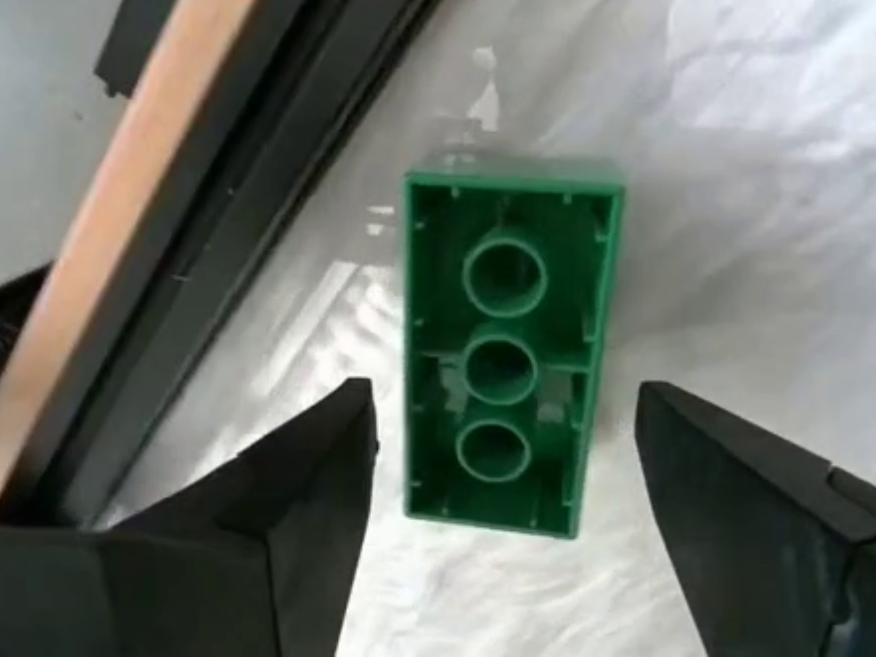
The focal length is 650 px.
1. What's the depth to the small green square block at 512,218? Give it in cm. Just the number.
11
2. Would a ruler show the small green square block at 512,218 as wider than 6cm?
no
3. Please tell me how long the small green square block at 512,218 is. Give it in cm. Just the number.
7
